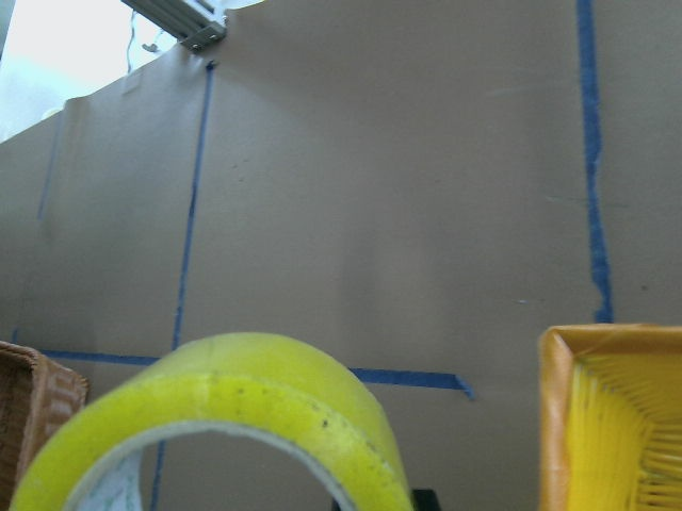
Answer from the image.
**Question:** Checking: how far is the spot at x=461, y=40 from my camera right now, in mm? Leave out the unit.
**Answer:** 383

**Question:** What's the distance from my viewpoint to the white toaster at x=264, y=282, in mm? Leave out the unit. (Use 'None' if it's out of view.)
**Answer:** None

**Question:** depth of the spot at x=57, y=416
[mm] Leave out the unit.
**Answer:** 540

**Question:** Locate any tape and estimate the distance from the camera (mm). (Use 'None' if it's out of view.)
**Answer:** x=246, y=394, 98 mm

